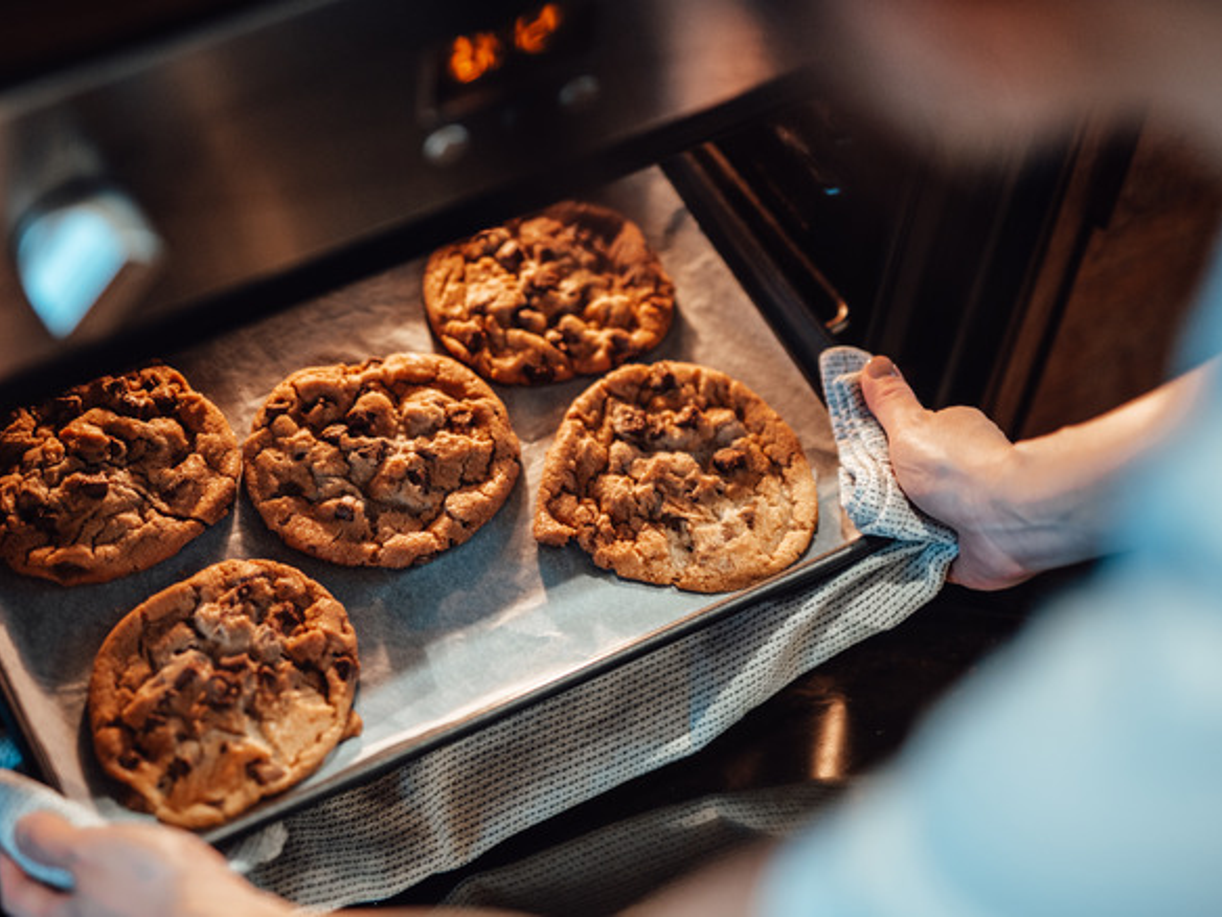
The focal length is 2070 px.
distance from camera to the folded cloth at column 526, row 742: 1.00 m
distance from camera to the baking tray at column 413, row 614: 1.00 m
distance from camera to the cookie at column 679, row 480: 1.04 m
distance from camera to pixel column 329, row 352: 1.09 m
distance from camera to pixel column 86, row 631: 0.97 m
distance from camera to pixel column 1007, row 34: 0.76 m
